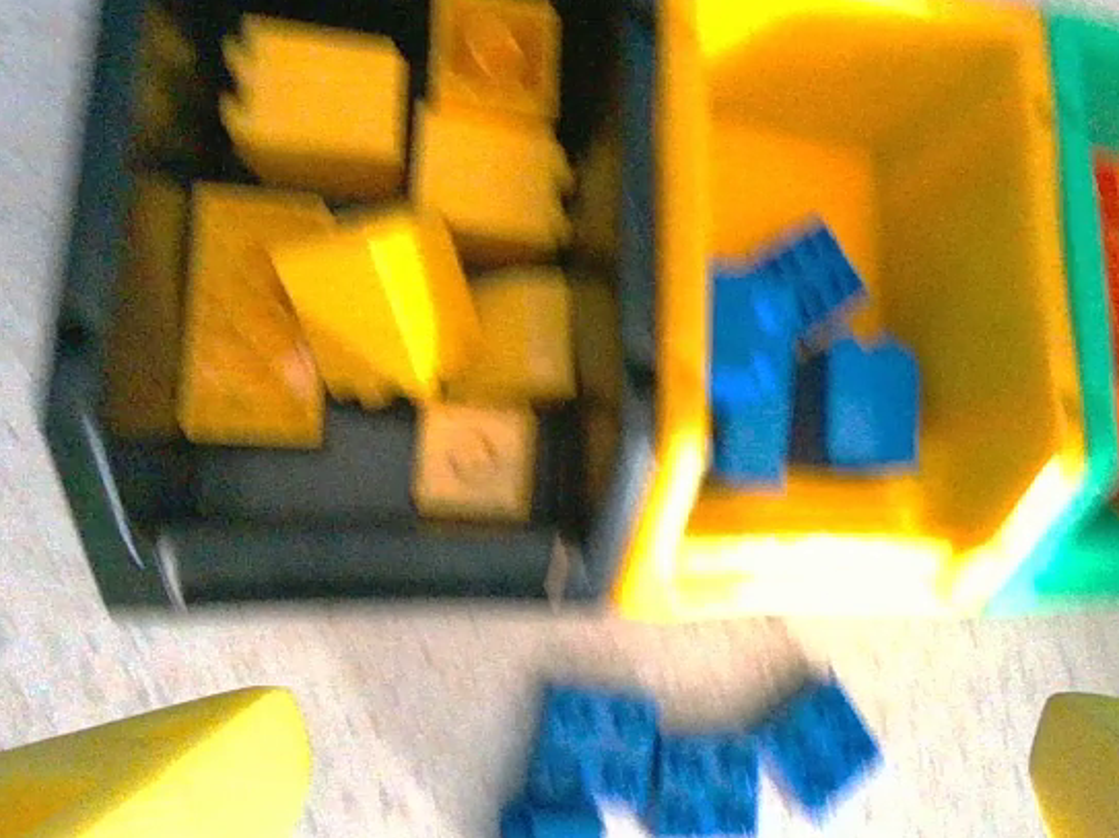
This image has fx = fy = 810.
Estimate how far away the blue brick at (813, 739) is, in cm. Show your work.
True size: about 3.1 cm
Endpoints: (785, 704), (848, 783)
Size in the image = sqrt((848 - 785)^2 + (783 - 704)^2) = 101 px
Depth = focal length * true size / size in the image = 810 * 3.1 / 101 = 24.9 cm
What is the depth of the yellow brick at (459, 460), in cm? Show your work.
True size: about 3.3 cm
Endpoints: (417, 458), (532, 465)
Size in the image = sqrt((532 - 417)^2 + (465 - 458)^2) = 115 px
Depth = focal length * true size / size in the image = 810 * 3.3 / 115 = 23.2 cm
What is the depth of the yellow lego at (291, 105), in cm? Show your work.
True size: about 4.7 cm
Endpoints: (225, 95), (404, 124)
Size in the image = sqrt((404 - 225)^2 + (124 - 95)^2) = 181 px
Depth = focal length * true size / size in the image = 810 * 4.7 / 181 = 21.0 cm
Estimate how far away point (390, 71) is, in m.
0.217
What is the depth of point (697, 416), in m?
0.182
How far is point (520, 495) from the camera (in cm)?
23.6
